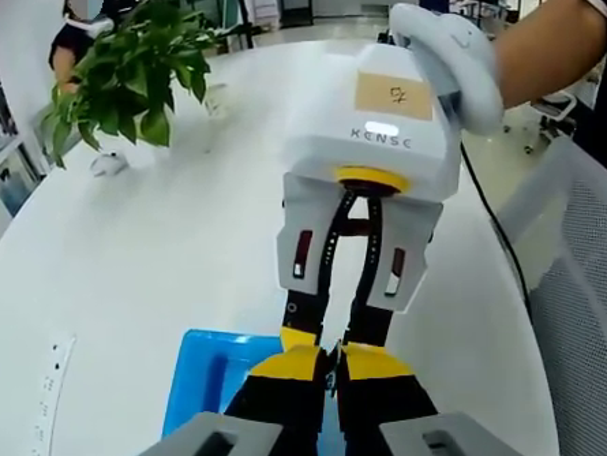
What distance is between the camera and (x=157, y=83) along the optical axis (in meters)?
0.402

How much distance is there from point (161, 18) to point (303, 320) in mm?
574

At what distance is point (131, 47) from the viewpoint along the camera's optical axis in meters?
0.382

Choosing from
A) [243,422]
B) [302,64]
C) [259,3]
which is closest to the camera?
[243,422]

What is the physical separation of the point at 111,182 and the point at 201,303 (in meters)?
0.441

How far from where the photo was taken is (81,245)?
0.417m

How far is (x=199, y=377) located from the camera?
0.235 meters

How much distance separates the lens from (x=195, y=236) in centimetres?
39.5

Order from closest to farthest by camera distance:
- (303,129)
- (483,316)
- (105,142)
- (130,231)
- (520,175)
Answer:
(303,129), (483,316), (130,231), (105,142), (520,175)

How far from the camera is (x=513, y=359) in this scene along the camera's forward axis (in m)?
0.212

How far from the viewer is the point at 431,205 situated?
0.450ft

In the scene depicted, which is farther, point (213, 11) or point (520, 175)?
point (213, 11)

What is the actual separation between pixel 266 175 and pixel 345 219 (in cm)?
34.3

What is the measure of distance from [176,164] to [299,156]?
535mm

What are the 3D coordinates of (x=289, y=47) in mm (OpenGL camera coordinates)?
(-90, 936, -1291)

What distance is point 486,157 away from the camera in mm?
1657

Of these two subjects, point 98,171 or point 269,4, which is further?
point 269,4

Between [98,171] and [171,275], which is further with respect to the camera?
[98,171]

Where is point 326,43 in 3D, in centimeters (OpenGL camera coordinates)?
(10.1, 95.5, -127.1)

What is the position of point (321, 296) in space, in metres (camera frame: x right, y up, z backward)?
(0.009, -0.038, -0.155)

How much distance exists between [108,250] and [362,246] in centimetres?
40.0

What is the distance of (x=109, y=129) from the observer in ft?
1.244

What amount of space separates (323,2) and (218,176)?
19.173ft
